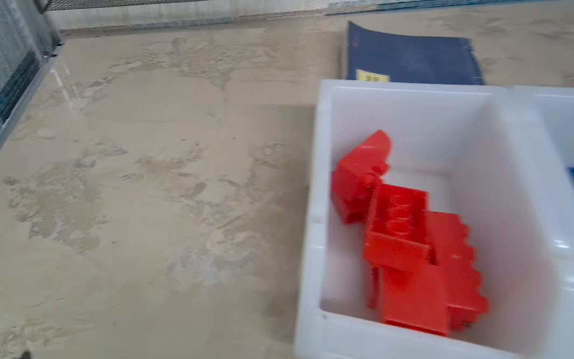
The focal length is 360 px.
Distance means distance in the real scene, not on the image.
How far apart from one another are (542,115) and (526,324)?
0.141 m

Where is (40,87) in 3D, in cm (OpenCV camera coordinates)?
(-33.2, -11.9, 42.2)

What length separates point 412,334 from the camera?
222mm

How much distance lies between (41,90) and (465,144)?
471 mm

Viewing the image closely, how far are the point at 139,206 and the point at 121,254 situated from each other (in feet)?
0.158

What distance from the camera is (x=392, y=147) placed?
13.13 inches

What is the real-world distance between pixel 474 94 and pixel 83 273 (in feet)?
1.034

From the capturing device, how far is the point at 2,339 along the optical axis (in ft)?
0.745

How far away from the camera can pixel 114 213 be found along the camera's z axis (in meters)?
0.306

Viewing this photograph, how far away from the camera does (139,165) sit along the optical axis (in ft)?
1.129

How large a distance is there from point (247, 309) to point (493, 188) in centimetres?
17.5

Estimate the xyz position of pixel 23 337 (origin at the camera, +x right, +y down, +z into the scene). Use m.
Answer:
(-0.196, 0.113, 0.231)

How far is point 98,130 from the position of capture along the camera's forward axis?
14.70 inches

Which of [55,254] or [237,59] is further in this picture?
[237,59]

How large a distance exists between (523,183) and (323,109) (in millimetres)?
119

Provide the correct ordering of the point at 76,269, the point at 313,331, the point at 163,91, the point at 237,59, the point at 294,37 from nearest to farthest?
the point at 313,331, the point at 76,269, the point at 163,91, the point at 237,59, the point at 294,37

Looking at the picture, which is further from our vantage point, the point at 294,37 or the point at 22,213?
the point at 294,37

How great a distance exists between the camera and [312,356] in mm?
223

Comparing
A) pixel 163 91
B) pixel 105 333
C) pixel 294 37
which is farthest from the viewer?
pixel 294 37

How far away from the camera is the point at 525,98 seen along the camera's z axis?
0.959 feet

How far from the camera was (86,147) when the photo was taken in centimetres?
35.5

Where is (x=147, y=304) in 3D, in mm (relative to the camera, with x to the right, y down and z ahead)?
(-105, 89, 258)

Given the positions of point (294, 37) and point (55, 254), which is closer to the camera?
point (55, 254)
